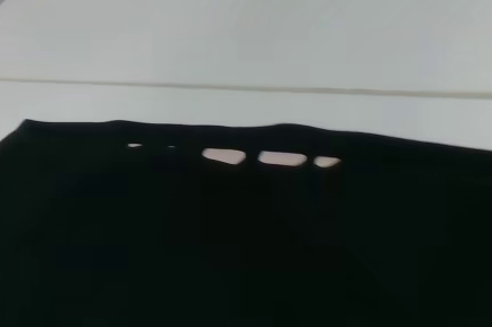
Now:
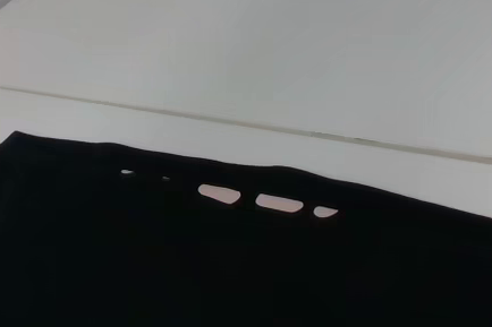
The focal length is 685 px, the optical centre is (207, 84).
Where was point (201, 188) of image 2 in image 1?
[206, 152]
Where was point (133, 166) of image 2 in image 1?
[140, 140]
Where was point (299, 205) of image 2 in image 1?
[302, 158]
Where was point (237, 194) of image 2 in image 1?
[242, 154]
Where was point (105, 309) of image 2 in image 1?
[126, 275]
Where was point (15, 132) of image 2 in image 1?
[25, 121]
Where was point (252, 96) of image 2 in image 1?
[249, 61]
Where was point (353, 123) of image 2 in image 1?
[348, 75]
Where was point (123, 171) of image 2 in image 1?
[130, 145]
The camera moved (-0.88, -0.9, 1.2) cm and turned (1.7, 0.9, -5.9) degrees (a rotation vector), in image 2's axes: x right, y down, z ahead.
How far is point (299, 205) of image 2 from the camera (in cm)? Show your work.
Match in image 1: (302, 158)
Lens distortion: small
Corrected for the turn = (302, 158) rotated by (-1.7, -0.9, 5.9) degrees = (282, 187)
Parallax in y = 187 - 205 = -18 px
Pixels from centre = 187 - 84 = 103 px
Depth = (focal length * move down - pixels from centre * move ahead) / parallax = (685 * (-0.9) - 103 * 1.2) / (-18) = (-616.5 - 123.6) / (-18) = -740.1 / (-18) = 41.1 cm
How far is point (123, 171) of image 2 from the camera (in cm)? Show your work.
Match in image 1: (130, 145)
Lens distortion: small
Corrected for the turn = (130, 145) rotated by (-1.7, -0.9, 5.9) degrees = (112, 157)
Parallax in y = 157 - 171 = -14 px
Pixels from centre = 157 - 84 = 73 px
Depth = (focal length * move down - pixels from centre * move ahead) / parallax = (685 * (-0.9) - 73 * 1.2) / (-14) = (-616.5 - 87.6) / (-14) = -704.1 / (-14) = 50.3 cm
